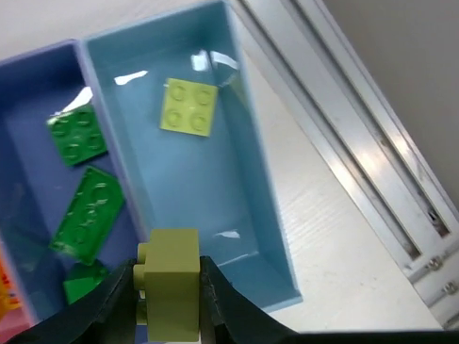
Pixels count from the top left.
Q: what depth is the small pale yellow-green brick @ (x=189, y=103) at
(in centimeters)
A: Around 23.3 cm.
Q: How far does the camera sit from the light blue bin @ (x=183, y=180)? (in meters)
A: 0.263 m.
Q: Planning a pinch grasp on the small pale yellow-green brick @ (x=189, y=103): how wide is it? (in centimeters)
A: Looks like 3.1 cm.
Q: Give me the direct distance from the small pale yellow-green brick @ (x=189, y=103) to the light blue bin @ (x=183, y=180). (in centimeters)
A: Looks like 5.5 cm.
